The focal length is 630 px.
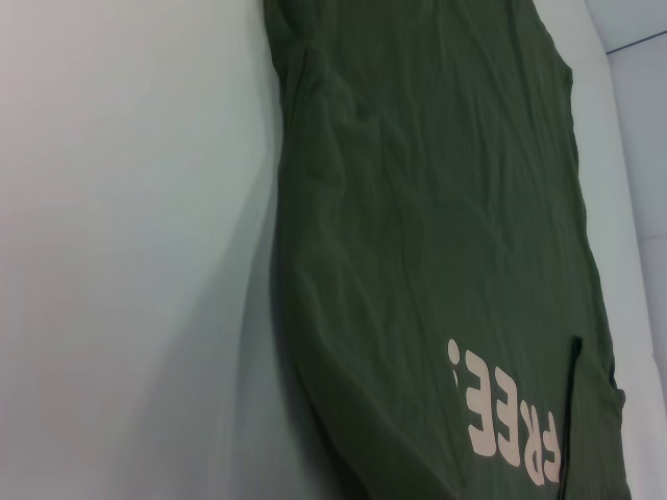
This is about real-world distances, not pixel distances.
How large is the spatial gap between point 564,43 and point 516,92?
12.30 inches

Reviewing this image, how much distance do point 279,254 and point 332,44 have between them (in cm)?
12.0

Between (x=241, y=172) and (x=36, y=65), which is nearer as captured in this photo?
(x=36, y=65)

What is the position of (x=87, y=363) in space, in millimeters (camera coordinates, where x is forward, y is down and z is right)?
(155, 27, -58)

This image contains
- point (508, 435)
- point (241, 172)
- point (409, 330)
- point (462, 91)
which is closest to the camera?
point (241, 172)

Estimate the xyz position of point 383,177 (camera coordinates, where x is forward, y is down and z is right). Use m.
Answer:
(0.298, -0.036, 0.027)

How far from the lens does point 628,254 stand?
34.99 inches

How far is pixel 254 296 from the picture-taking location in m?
0.213

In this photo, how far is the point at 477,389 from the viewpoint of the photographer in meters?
0.347

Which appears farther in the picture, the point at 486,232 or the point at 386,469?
the point at 486,232

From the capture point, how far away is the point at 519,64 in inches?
23.08

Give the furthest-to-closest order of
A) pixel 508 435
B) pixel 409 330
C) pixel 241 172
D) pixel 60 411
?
pixel 508 435 → pixel 409 330 → pixel 241 172 → pixel 60 411

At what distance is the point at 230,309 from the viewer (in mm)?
202

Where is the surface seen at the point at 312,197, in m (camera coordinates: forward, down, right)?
(0.238, -0.021, -0.005)

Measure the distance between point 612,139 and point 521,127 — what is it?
0.517 metres

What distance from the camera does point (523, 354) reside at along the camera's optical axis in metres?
0.424

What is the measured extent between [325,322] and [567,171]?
0.498 metres

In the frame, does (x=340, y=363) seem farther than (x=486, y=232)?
No

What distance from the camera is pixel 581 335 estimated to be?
1.796 ft

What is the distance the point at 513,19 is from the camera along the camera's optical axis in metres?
0.594

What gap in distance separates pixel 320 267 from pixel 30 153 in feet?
0.354

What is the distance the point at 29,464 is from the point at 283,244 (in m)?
0.112

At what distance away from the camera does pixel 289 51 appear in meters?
0.252
